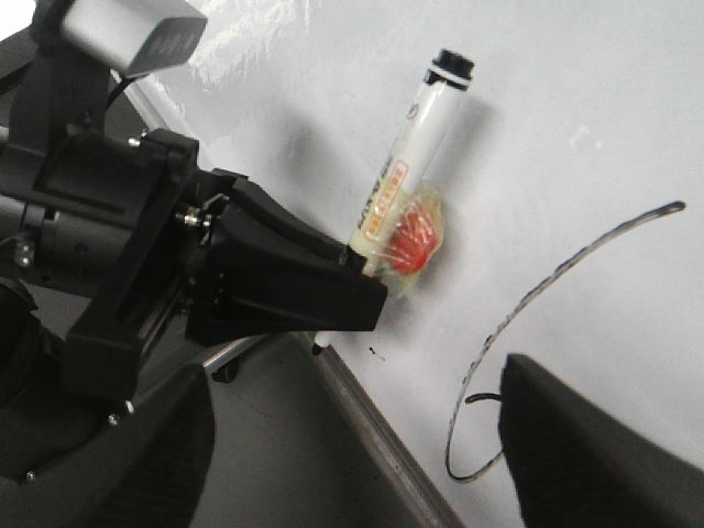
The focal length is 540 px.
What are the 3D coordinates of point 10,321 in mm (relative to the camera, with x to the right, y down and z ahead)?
(-202, 40, 318)

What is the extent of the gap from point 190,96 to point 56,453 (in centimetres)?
27.9

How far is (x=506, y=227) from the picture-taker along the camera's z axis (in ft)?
0.722

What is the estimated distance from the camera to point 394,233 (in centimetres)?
22.3

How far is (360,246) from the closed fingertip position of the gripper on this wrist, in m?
0.111

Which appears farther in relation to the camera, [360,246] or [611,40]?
[360,246]

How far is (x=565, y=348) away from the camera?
7.99 inches

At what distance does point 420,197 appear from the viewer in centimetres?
22.7

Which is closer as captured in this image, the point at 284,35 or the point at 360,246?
the point at 360,246

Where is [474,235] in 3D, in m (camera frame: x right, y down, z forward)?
(0.051, -0.007, 0.232)

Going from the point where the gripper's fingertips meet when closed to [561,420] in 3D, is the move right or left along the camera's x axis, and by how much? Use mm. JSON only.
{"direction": "right", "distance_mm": 32}

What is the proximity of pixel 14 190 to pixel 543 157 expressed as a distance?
7.54 inches

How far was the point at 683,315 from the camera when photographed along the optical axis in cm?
17.3

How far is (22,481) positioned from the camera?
343mm

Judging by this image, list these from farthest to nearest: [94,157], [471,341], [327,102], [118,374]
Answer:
[327,102] > [471,341] > [94,157] > [118,374]

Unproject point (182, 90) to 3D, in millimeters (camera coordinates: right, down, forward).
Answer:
(-147, -136, 456)

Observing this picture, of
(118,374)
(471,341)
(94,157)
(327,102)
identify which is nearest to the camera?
(118,374)

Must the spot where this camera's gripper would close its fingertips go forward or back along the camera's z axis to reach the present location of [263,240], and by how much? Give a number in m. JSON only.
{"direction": "forward", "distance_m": 0.089}

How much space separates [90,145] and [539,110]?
0.556ft

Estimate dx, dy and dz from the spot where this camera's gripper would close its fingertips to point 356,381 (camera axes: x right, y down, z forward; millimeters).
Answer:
(0, 37, 172)

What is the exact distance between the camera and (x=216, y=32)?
0.410 meters

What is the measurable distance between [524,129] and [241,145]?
0.229 metres

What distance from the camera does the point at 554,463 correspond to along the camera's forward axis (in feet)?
0.291

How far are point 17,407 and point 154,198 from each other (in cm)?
20.7

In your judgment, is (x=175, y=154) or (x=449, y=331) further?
(x=449, y=331)

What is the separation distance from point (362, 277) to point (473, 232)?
5.4 cm

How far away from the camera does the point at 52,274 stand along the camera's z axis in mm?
202
